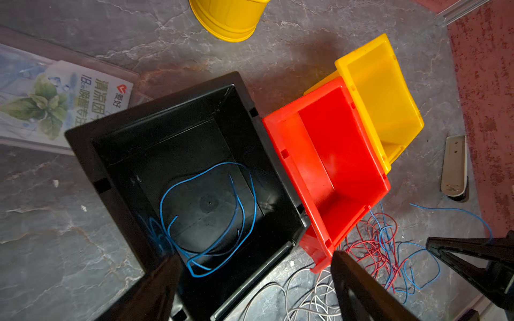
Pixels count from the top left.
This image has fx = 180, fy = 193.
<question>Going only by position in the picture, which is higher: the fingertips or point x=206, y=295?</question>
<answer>the fingertips</answer>
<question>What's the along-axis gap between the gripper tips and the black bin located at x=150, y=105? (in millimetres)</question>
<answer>60 mm</answer>
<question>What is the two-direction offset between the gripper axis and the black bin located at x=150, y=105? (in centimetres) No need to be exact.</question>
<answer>left by 7 cm / up by 6 cm</answer>
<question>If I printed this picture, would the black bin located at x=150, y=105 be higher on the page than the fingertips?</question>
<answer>yes</answer>
